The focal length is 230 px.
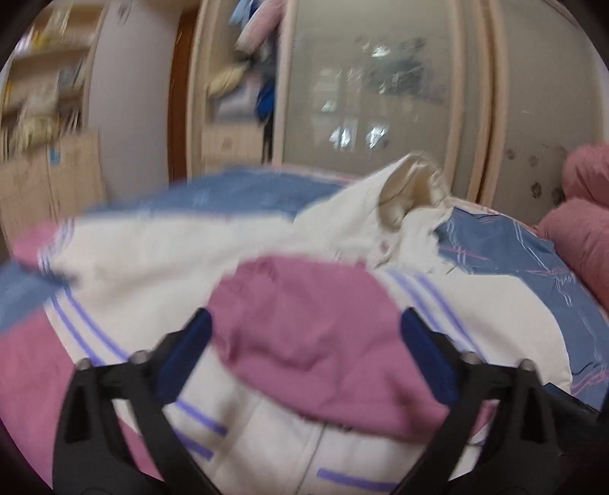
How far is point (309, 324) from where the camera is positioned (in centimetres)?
19.3

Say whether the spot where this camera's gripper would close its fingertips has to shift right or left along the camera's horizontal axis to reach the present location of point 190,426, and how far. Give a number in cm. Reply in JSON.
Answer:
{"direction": "left", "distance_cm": 7.4}

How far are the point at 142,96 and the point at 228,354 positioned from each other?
2332 millimetres

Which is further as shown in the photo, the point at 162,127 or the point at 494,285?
the point at 162,127

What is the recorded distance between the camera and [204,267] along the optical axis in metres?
0.26

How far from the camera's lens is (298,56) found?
2.767 feet

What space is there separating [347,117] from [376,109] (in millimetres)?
135

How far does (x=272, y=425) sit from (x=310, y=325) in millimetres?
92

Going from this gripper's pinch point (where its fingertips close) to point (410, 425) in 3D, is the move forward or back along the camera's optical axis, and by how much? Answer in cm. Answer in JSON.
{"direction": "back", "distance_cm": 2.1}

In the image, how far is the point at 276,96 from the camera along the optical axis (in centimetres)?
95.7

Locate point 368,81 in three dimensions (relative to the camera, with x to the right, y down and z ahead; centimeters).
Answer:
(27.7, -69.3, 81.1)

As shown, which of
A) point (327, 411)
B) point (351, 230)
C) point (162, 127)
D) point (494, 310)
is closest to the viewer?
point (327, 411)

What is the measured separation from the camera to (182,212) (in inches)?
16.61

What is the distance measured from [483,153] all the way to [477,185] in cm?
15.5

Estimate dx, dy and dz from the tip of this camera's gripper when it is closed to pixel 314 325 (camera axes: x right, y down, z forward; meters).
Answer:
(0.009, 0.037, 0.062)

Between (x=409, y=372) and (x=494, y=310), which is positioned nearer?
(x=409, y=372)

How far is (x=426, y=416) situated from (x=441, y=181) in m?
0.49

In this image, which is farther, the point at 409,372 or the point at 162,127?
the point at 162,127

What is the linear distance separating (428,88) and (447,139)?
240 millimetres

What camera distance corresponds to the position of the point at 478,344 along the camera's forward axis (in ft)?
0.57

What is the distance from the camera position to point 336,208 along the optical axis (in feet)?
1.18

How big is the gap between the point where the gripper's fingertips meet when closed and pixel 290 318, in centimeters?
7.5

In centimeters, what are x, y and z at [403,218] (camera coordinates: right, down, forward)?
(19.9, -4.8, 43.9)

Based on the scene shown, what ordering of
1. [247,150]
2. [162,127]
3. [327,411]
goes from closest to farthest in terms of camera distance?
1. [327,411]
2. [247,150]
3. [162,127]

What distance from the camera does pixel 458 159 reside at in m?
0.83

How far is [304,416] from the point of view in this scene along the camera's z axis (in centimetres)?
13.4

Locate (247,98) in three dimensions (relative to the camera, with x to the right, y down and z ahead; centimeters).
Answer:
(-30.8, -78.3, 108.2)
